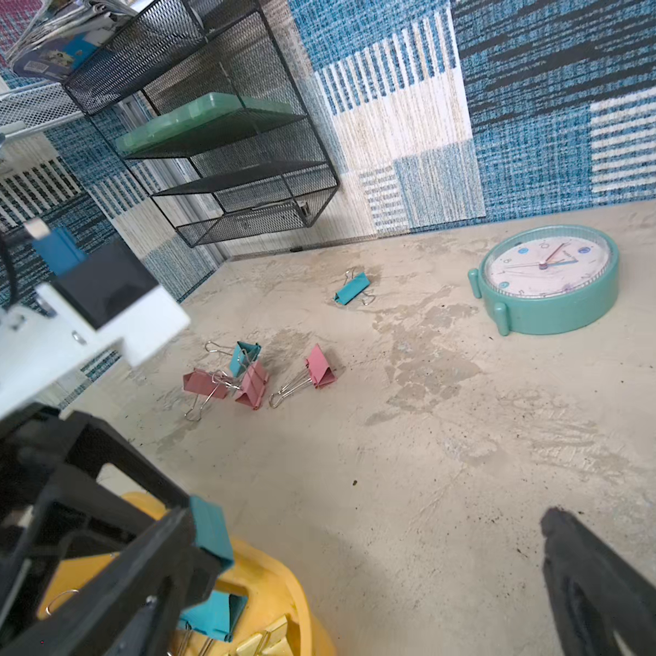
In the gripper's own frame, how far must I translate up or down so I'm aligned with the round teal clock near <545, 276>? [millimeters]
Down: 32 millimeters
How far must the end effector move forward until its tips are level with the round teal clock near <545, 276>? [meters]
0.276 meters
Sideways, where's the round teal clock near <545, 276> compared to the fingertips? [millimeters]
Right: 170 millimeters
